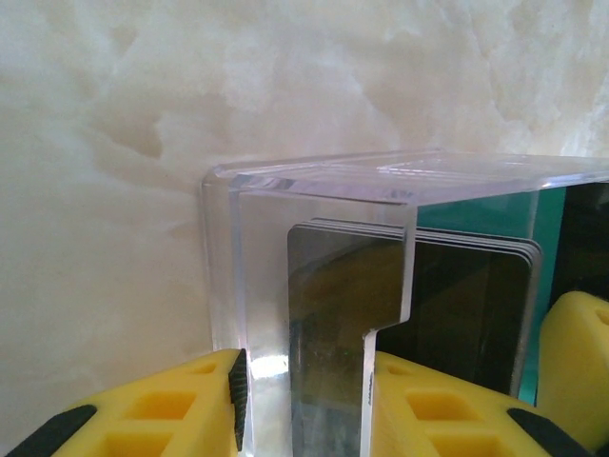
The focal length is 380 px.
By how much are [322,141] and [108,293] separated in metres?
0.066

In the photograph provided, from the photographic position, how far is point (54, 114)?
2.66 inches

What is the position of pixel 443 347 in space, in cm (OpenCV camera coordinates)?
(3.2, 2.5, 8.2)

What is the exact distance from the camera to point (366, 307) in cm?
8.6

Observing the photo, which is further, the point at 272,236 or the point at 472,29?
the point at 472,29

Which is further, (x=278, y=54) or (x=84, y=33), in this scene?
(x=278, y=54)

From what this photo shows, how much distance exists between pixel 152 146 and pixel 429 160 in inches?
3.60

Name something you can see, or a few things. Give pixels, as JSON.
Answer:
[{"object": "clear tray", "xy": [249, 267]}]

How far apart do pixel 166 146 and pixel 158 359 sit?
50 millimetres

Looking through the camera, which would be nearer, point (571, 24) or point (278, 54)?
point (278, 54)

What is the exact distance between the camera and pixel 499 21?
0.477 feet

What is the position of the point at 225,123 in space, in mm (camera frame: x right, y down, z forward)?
(-17, -25, 88)

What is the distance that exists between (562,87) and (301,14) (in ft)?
0.559

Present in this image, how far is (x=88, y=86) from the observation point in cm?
7.0

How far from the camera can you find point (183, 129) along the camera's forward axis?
3.23 inches

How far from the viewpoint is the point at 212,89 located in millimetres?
84

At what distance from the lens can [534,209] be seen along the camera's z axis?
0.102 m

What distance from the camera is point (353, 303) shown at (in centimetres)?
8.9
